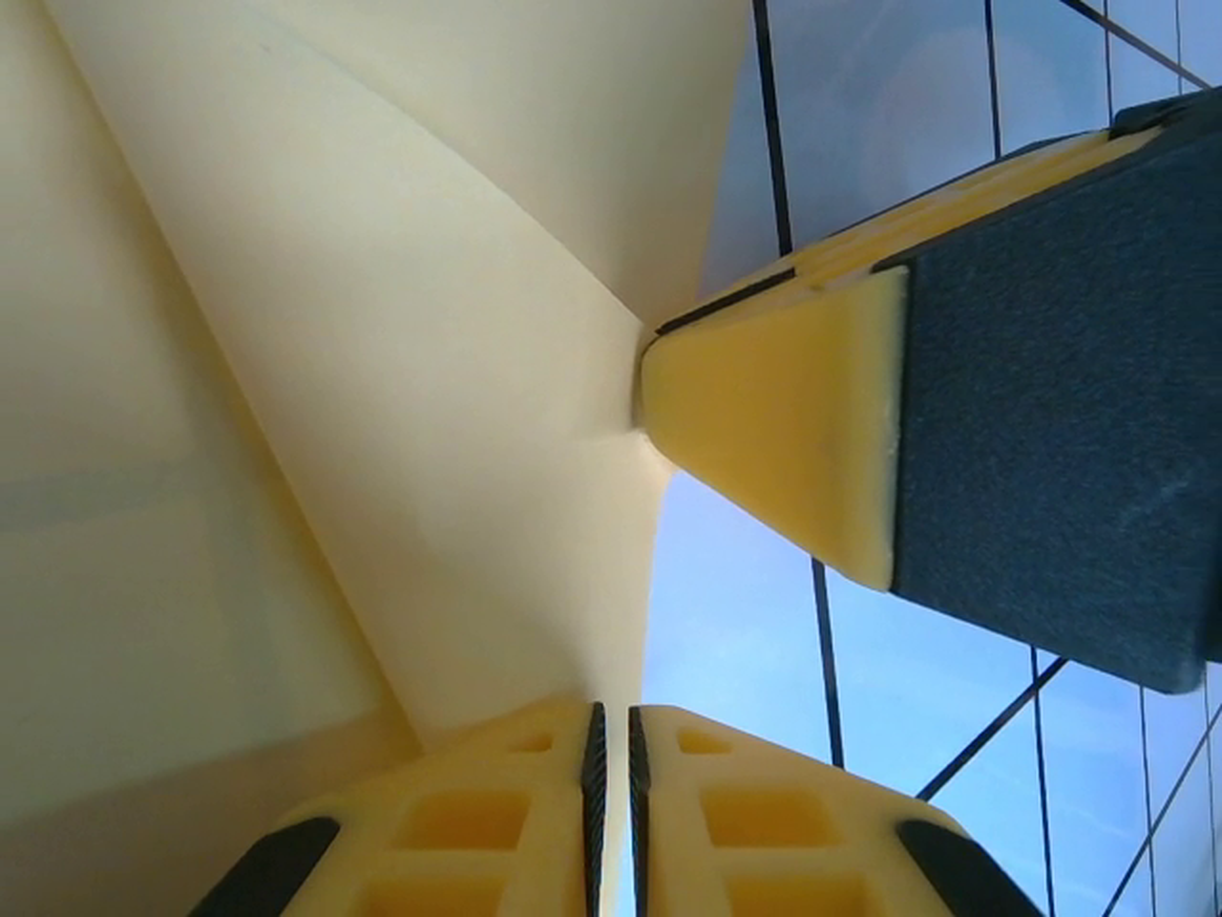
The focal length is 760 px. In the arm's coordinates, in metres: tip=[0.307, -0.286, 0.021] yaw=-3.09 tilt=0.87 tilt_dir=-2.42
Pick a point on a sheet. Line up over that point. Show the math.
Sheet: at (382, 383)
Where the gripper would land: (561, 717)
Error right in the picture: about -0.026 m
Error up in the picture: about 0.042 m
Picture right, in the arm's axes = (cos(yaw), sin(yaw)) = (cos(-3.09), sin(-3.09)) = (-0.999, -0.052)
Picture up, in the arm's axes = (-sin(yaw), cos(yaw)) = (0.052, -0.999)
Move = error right * picture right + error up * picture up = -0.026 * (-0.999, -0.052) + 0.042 * (0.052, -0.999) = (0.028, -0.041) m
Target = tip + move = (0.307, -0.286) + (0.028, -0.041) = (0.335, -0.327) m
Length of the move = sqrt(0.028^2 + (-0.041)^2) = 0.050 m
Lined up already (within 0.02 m)? 0.050 >= 0.02, so no
